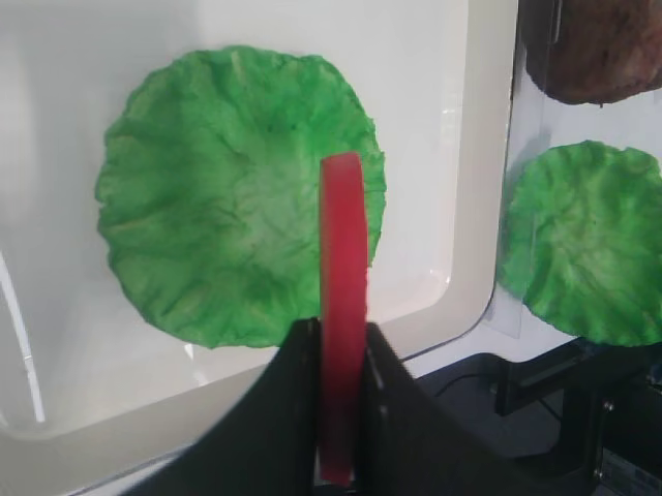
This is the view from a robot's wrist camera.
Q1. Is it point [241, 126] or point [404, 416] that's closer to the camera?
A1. Point [404, 416].

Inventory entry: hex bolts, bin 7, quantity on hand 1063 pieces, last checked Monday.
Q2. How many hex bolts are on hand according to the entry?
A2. There are 1063 pieces on hand.

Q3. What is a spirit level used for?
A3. A spirit level is used to check whether a surface is perfectly horizontal or vertical.

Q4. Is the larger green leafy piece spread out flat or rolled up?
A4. It is spread out flat.

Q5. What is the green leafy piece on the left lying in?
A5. It is lying in a white tray with rounded corners.

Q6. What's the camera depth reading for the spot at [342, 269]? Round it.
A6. Around 10 cm.

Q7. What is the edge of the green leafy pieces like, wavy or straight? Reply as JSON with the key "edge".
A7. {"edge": "wavy"}

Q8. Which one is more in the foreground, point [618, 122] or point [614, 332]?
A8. Point [614, 332].

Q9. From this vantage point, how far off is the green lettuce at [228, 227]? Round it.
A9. Around 20 cm.

